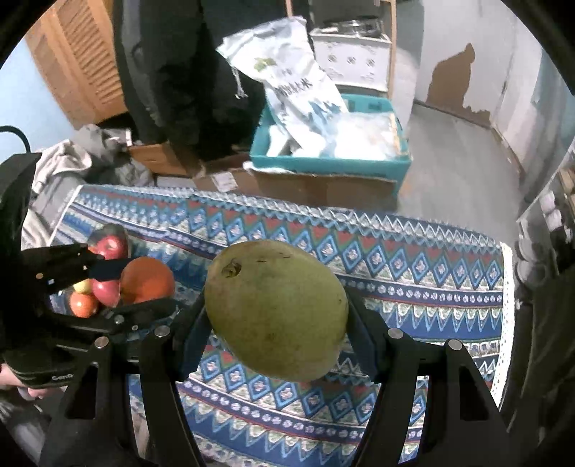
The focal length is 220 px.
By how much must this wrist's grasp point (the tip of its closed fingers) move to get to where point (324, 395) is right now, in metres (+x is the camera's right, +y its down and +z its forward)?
(0.057, 0.168, 0.089)

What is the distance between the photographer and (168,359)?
0.061 m

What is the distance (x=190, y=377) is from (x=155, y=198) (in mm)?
347

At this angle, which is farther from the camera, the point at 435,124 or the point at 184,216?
the point at 435,124

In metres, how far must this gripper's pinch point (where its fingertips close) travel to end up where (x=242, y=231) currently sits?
0.222

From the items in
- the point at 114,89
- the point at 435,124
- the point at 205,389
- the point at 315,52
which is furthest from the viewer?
the point at 435,124

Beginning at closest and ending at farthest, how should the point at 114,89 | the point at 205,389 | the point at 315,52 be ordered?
the point at 205,389 → the point at 315,52 → the point at 114,89

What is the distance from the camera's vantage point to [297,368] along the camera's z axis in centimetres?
7.2

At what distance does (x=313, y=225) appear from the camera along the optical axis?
313 millimetres

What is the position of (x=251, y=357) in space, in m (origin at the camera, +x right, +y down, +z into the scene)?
(-0.010, 0.045, 0.071)

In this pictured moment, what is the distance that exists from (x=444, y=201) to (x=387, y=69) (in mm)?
574

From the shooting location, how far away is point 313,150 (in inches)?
18.57

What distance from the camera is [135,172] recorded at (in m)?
0.895

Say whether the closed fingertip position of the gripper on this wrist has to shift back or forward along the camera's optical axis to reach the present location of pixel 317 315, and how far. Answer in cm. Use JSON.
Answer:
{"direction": "back", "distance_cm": 5.5}

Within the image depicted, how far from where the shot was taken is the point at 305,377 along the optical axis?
3.03 inches

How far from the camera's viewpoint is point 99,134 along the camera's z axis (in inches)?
26.37

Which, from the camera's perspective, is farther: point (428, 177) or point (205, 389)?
point (428, 177)

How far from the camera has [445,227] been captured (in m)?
0.273

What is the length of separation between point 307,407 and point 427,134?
4.267 feet

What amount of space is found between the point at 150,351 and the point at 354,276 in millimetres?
276

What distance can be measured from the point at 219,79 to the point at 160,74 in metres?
0.172

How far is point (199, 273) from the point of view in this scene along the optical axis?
1.038 ft

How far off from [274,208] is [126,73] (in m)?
0.629

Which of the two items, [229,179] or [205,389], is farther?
[229,179]

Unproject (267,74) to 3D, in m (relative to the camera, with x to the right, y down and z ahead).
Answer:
(-0.023, -0.327, 0.377)

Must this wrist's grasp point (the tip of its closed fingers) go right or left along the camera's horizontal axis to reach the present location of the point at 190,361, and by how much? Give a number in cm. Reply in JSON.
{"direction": "left", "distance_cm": 3.3}

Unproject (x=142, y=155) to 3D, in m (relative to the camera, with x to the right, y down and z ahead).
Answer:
(-0.648, -0.369, 0.875)
